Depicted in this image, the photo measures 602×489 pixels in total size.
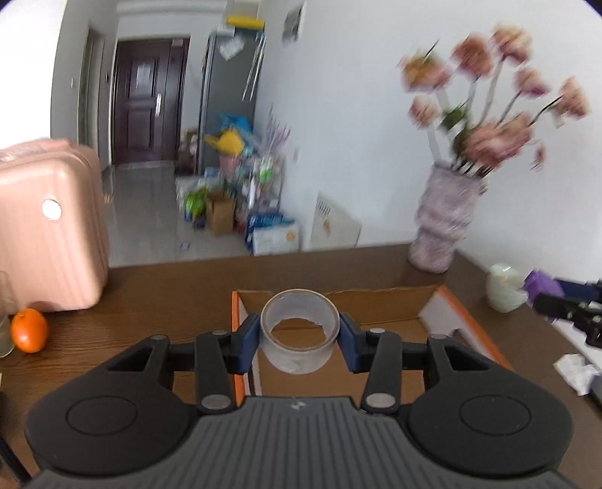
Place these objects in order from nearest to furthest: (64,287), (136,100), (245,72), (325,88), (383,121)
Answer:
(64,287)
(383,121)
(325,88)
(245,72)
(136,100)

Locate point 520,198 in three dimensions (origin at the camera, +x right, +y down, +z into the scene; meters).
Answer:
(0.573, -0.135, 0.554)

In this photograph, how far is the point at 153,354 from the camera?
0.08 meters

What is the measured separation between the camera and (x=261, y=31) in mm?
2237

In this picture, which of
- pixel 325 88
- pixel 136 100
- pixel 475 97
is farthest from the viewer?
pixel 136 100

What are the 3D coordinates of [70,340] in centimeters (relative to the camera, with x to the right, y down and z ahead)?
(-32.5, 12.9, 28.4)

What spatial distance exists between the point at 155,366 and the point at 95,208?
376 mm

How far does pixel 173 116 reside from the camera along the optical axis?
12.270 ft

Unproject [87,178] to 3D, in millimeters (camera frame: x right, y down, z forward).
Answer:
(-285, -97, 289)

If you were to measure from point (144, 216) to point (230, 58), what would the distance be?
1779 mm

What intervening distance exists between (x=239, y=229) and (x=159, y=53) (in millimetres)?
3413

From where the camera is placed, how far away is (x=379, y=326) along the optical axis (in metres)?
0.42

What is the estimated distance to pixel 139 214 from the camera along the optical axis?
2392 millimetres

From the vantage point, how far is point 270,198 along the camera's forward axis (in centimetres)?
210.7

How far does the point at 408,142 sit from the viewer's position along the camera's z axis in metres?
0.95

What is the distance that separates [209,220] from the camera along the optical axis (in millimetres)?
2283

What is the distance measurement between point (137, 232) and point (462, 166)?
2.35m

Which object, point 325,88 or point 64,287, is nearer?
point 64,287

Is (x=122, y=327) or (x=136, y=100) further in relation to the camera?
(x=136, y=100)

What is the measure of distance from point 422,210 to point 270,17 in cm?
279.9

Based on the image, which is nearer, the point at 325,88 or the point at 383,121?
the point at 383,121

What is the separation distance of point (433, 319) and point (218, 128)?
2.67 metres

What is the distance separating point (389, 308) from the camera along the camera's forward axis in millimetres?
423
